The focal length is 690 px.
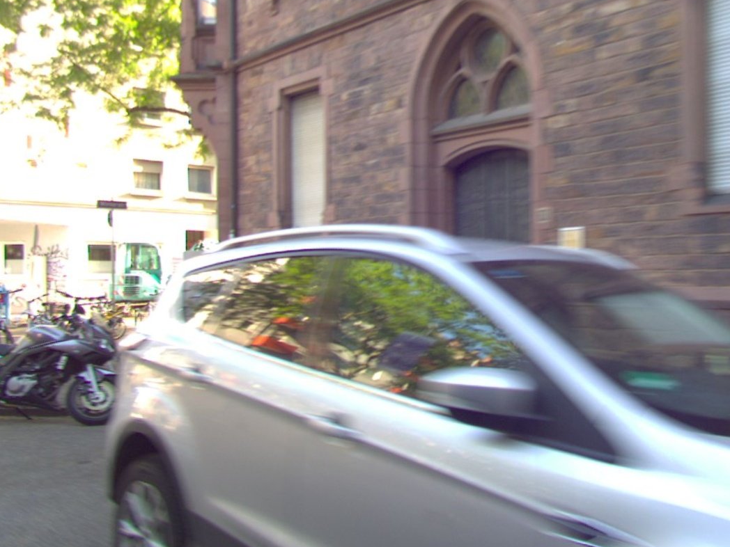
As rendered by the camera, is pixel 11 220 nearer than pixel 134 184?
Yes

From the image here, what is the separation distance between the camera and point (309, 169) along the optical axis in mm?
10312

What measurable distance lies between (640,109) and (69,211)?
81.3 feet

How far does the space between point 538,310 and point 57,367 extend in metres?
6.09

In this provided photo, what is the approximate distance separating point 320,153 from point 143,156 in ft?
66.7

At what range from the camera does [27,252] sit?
27331mm

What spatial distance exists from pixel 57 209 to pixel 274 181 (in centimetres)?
1886

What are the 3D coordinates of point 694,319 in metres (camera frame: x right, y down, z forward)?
(1.26, 0.17, 2.51)

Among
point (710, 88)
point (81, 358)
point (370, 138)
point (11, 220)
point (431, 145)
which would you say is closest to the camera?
point (710, 88)

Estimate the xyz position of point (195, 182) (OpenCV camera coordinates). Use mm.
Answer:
(-6804, -3649, 30024)

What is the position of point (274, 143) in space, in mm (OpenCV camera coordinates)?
(-1291, -1889, 10630)

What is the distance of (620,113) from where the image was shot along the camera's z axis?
6159 millimetres

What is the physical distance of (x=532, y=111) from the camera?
23.3ft

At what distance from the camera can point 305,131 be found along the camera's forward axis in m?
10.4

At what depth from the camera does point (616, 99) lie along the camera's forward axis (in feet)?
20.5

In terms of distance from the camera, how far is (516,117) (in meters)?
7.44

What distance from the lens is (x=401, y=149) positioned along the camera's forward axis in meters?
8.51

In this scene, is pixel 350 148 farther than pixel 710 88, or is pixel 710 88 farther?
pixel 350 148

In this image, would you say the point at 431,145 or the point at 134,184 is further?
the point at 134,184

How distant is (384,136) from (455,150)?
0.98 metres

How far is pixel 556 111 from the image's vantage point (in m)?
6.74

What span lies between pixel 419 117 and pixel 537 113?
1848mm

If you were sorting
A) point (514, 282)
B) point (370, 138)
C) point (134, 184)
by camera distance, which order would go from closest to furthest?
point (514, 282)
point (370, 138)
point (134, 184)
